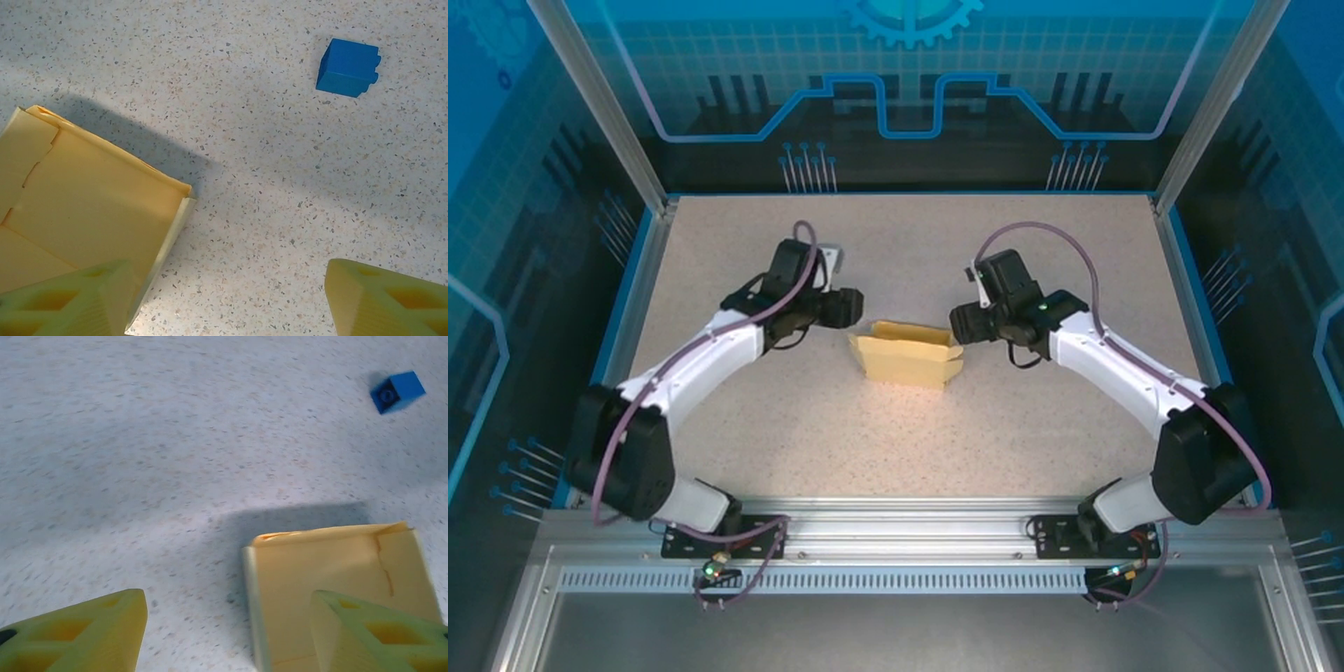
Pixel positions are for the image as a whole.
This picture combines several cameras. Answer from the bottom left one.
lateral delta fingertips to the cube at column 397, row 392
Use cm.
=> right: 18.6 cm
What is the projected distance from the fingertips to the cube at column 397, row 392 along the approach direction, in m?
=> 0.257 m
